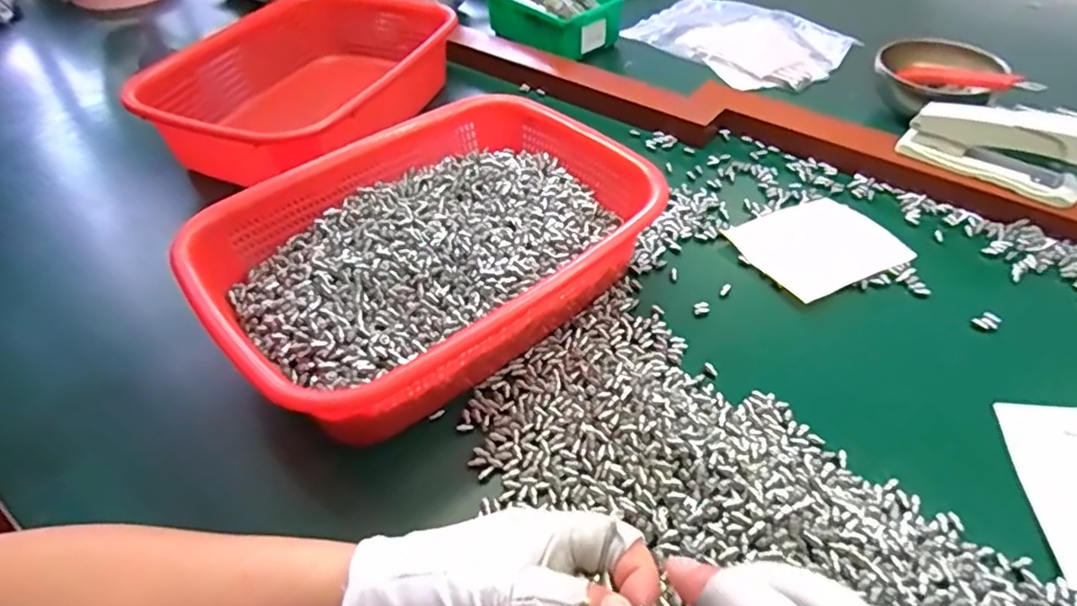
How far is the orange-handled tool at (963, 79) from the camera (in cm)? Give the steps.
Opposite edges: (896, 72), (1046, 86)
Physical size across the line of sight ≈ 13.5 cm
Size in the image = √((1046 − 896)² + (86 − 72)²) = 151 px
Focal length ≈ 610 px
Distance = focal length × physical size ÷ size in the image = 610 × 13.5 ÷ 151 = 54.5 cm
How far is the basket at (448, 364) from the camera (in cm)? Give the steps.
Opposite edges: (239, 371), (620, 143)
Physical size across the line of sight ≈ 30.9 cm
Size in the image = √((620 − 239)² + (371 − 143)²) = 444 px
Distance = focal length × physical size ÷ size in the image = 610 × 30.9 ÷ 444 = 42.5 cm
